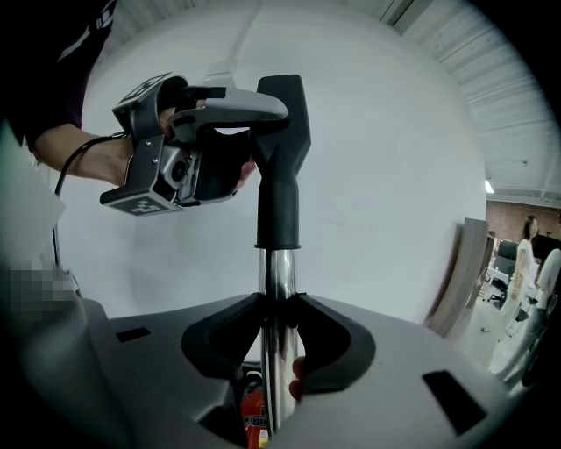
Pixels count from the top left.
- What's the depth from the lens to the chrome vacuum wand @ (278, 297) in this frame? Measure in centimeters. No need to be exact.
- 9 centimeters
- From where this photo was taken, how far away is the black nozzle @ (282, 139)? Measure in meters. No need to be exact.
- 0.10 meters
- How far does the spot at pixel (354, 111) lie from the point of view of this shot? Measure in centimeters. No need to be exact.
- 27 centimeters
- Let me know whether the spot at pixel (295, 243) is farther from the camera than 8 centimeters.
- yes
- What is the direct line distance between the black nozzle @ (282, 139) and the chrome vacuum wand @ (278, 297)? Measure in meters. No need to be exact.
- 0.13 meters
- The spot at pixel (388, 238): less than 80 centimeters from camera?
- yes
